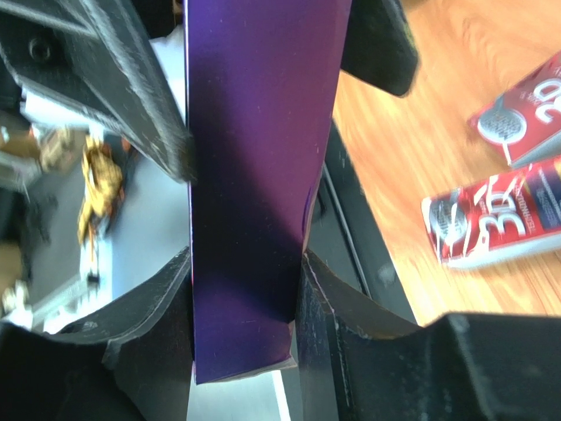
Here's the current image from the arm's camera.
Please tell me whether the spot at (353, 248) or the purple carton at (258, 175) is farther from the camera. The spot at (353, 248).
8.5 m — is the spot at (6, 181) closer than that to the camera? Yes.
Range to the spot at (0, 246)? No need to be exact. About 3.29 m.
